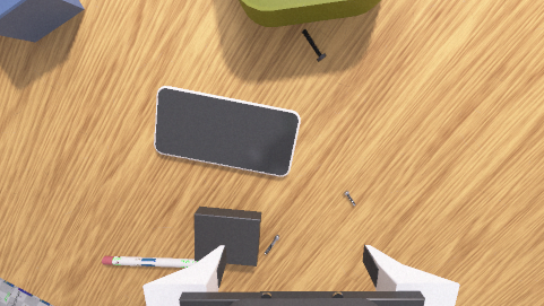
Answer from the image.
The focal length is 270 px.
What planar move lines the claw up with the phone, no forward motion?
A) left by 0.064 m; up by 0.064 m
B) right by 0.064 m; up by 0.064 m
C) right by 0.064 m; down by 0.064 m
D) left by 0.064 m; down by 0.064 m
A
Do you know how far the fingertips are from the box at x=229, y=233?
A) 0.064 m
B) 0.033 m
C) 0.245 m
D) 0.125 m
D
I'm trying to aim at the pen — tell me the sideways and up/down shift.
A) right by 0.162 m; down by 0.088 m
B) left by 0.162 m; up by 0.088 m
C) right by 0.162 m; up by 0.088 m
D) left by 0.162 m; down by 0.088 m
D
